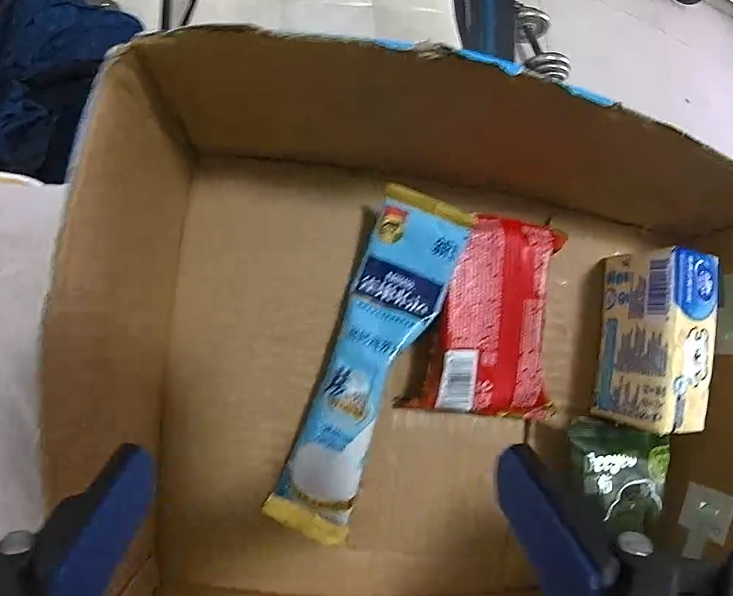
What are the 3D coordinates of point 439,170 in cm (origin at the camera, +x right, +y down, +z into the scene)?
(3.8, -6.5, 22.7)

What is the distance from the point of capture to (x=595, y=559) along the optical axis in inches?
2.62

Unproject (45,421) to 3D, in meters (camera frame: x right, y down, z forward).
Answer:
(-0.094, 0.036, 0.108)

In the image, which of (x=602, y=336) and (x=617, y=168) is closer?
(x=617, y=168)

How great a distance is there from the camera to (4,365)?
0.203 metres

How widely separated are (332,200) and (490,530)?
20.4 cm

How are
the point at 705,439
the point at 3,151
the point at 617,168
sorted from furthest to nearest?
the point at 3,151
the point at 705,439
the point at 617,168

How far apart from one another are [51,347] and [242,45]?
114 millimetres

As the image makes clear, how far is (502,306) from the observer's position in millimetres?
220

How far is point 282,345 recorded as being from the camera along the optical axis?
8.92 inches

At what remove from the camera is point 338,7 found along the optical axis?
0.573 meters

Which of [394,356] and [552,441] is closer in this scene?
[394,356]

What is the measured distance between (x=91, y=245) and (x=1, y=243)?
5.78 inches

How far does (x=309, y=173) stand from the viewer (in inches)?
9.24

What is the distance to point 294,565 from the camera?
0.216 metres

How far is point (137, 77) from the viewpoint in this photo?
0.449ft

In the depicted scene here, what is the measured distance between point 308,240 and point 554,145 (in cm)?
12.9

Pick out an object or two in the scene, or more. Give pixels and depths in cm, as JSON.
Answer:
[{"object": "red packet", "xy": [499, 318], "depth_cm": 22.0}, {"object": "cardboard box", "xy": [111, 288], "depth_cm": 14.8}, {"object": "dark green Deeyeo pouch", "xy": [618, 472], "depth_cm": 21.1}, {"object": "yellow tissue pack", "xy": [658, 339], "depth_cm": 19.8}, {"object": "light blue Nestle sachet", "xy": [363, 363], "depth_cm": 21.0}]
